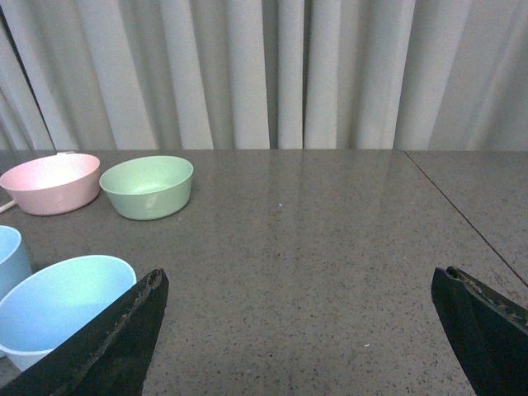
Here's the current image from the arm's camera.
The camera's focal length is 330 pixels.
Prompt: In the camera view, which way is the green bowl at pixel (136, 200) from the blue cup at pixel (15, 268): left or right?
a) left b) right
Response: b)

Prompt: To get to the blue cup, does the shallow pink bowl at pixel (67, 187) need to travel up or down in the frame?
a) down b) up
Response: a)

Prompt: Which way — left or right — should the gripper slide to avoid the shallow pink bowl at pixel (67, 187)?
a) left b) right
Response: b)

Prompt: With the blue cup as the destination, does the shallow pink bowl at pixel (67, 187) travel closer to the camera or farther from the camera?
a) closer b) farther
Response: a)

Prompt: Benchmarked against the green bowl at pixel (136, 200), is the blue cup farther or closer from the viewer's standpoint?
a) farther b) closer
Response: b)

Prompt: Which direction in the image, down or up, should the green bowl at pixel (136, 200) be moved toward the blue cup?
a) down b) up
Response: a)

